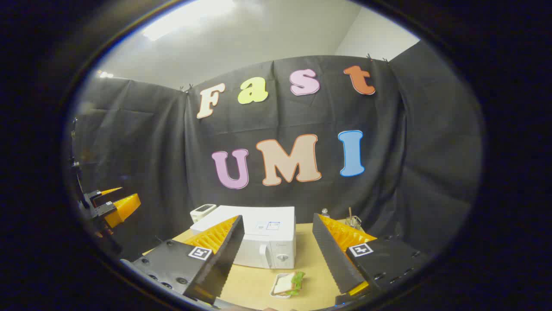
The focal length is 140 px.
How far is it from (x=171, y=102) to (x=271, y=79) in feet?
2.879

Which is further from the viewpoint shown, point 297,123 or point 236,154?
point 236,154

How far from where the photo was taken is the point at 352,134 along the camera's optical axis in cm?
72.9

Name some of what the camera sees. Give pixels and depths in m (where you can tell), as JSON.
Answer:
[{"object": "small white tray", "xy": [275, 293]}, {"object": "microwave oven", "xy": [263, 240], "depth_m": 0.394}, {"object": "bench", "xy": [310, 259], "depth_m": 0.477}]

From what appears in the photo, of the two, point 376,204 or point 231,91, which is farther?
point 231,91

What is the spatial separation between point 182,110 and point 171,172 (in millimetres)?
625

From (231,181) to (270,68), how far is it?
95.5 centimetres

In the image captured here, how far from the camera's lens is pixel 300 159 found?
0.803 m

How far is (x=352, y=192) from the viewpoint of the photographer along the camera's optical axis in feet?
2.500

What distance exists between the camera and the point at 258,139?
2.789ft

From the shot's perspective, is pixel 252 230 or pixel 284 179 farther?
pixel 284 179

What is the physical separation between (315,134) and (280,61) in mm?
668

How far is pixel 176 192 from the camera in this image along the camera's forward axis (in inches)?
34.79

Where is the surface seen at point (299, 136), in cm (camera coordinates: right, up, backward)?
(12.2, 14.6, -79.3)

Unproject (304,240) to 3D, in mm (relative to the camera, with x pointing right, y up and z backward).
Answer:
(146, -519, -654)

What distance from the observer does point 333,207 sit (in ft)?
2.614

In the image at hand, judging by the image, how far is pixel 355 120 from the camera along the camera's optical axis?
28.08 inches

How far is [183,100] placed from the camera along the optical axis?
3.168 ft
